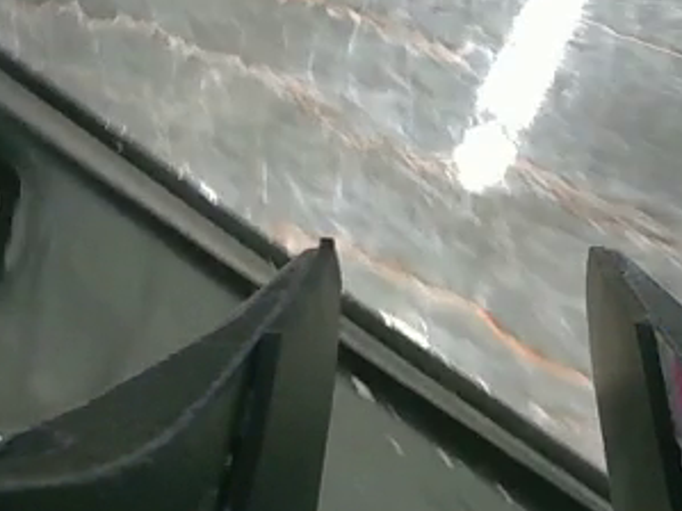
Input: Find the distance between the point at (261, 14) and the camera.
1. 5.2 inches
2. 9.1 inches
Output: 2
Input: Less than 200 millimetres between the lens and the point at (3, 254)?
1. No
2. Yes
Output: 1
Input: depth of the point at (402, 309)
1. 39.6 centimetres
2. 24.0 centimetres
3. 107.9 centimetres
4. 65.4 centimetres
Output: 2
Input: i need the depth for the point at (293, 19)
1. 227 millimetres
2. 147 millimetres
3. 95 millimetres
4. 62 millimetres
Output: 1
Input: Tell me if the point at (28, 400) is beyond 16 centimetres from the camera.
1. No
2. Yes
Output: 2
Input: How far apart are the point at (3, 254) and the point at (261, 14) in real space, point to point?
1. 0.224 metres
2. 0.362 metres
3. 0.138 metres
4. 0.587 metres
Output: 3
